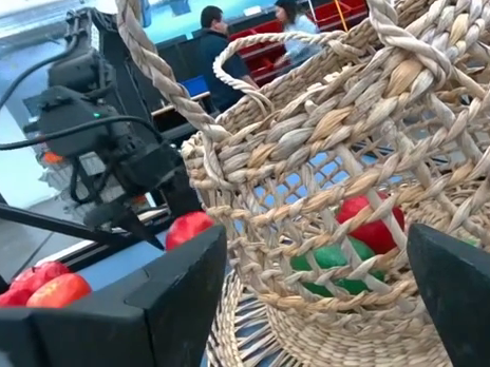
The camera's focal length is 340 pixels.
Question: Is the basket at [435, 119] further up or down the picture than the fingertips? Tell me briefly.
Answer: The basket at [435, 119] is further up in the picture.

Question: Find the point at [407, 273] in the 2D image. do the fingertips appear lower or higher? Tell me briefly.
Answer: The fingertips are higher in the 2D image.

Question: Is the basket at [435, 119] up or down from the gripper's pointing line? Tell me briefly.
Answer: You'd move up.

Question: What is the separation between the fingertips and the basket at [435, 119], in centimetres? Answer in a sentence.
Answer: Measured at the fingertips, my distance to the basket at [435, 119] is 8.5 centimetres.

